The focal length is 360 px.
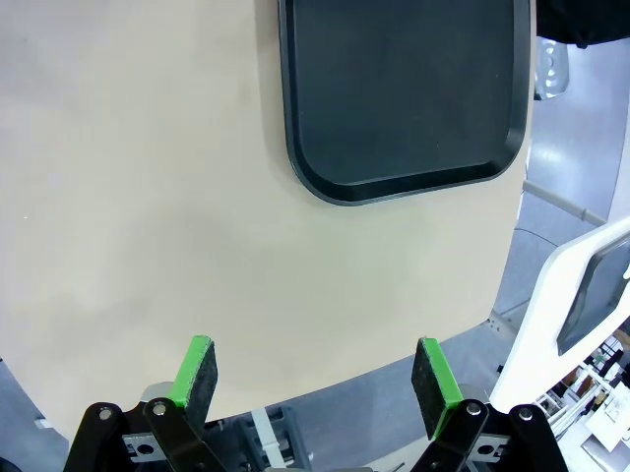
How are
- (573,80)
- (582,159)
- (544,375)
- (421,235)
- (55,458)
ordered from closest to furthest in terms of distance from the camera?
(421,235)
(544,375)
(55,458)
(573,80)
(582,159)

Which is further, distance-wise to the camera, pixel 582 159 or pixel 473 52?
pixel 582 159

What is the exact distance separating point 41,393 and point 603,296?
3.615ft

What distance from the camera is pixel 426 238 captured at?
357mm

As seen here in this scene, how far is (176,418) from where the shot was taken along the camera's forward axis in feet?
0.256

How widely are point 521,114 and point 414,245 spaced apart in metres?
0.188

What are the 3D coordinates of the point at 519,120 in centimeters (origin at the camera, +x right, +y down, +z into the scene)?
(22.0, -13.4, 32.5)

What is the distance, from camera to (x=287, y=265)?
30.7 cm

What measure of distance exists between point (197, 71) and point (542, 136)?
1.961m

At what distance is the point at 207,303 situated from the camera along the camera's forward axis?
0.294 metres

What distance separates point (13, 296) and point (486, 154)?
1.538ft

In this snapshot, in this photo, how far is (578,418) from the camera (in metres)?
2.939

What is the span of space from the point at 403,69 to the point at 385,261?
183 millimetres

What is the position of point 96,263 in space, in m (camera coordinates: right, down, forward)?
(-0.169, 0.014, 0.239)

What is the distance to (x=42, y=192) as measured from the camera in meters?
0.199

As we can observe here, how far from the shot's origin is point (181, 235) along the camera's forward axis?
25.8 cm

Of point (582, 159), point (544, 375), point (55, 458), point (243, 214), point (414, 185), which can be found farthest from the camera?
point (582, 159)

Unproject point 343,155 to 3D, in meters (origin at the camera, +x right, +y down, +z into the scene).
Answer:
(0.022, -0.070, 0.276)

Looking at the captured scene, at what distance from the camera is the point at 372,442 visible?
7.396ft

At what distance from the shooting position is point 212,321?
0.304 meters

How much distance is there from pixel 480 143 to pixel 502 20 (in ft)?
0.440

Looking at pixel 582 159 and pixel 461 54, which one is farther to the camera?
pixel 582 159

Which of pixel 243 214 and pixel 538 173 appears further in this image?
pixel 538 173
